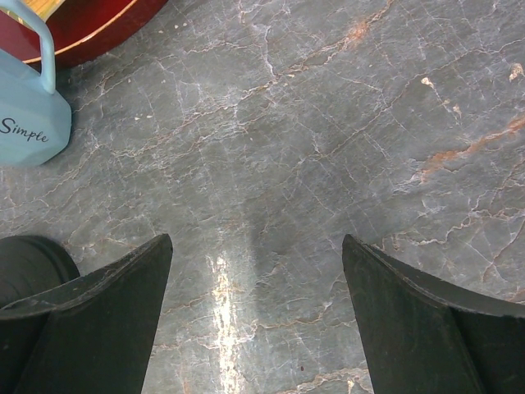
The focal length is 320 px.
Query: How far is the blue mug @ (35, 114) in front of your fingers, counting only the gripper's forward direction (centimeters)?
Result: 9.9
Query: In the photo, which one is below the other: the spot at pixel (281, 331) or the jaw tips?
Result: the spot at pixel (281, 331)
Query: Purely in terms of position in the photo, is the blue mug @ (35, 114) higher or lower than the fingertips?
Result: higher
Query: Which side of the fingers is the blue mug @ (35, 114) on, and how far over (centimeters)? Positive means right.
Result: -14.7
